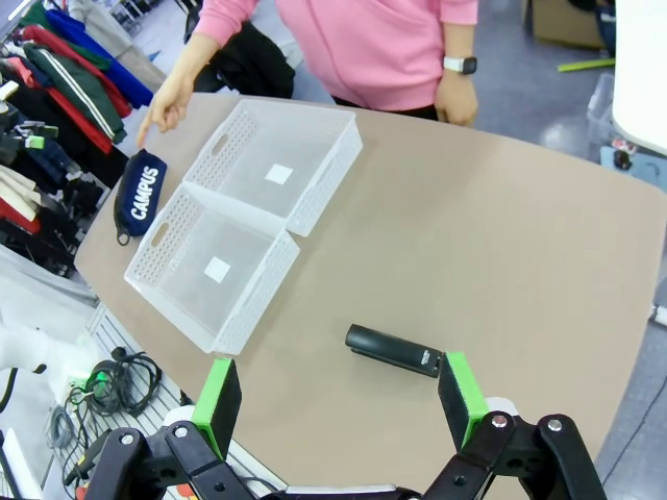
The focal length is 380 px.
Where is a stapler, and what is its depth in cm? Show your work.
Position in the image: (395, 352)
Edges: (389, 364), (397, 337)
Apparent size = sqrt((397 - 389)^2 + (364 - 337)^2) = 28 px
Real size: about 3.3 cm
Distance = focal length * real size / apparent size = 380 * 3.3 / 28 = 44.8 cm
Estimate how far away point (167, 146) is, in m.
0.910
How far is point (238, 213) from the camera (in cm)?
62.2
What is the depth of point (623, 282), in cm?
37.8
